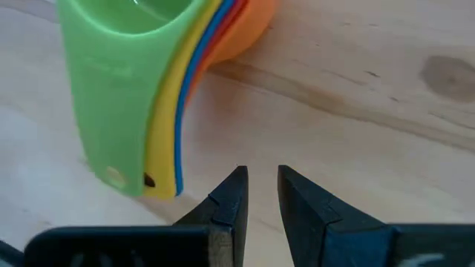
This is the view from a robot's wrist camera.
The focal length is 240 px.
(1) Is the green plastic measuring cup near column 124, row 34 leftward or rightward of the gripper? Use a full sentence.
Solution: In this image, the green plastic measuring cup near column 124, row 34 sits on the gripper's left.
